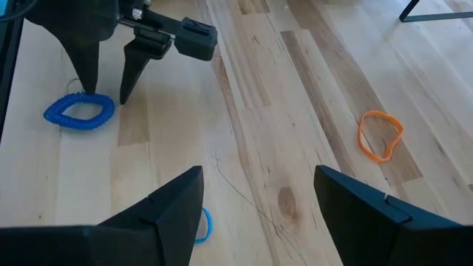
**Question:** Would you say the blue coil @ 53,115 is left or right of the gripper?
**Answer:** Left

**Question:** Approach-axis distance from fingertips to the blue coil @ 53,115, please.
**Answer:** Around 123 millimeters

